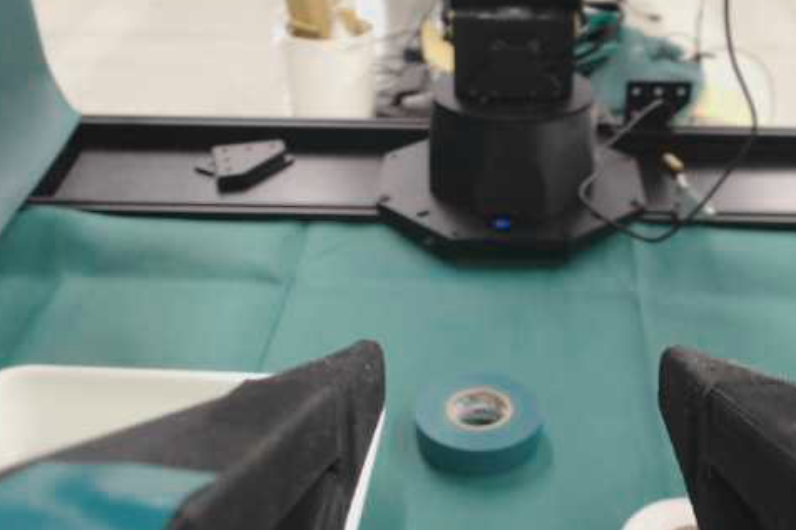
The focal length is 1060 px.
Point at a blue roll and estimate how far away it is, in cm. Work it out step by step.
Position in the image: (479, 418)
Opposite edges: (416, 431), (539, 416)
Apparent size = sqrt((539 - 416)^2 + (431 - 416)^2) = 124 px
Physical size: about 6.8 cm
Distance from the camera = focal length * physical size / apparent size = 1060 * 6.8 / 124 = 58.1 cm
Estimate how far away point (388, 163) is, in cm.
86.5
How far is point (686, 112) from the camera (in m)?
1.01
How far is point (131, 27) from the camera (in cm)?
352.2
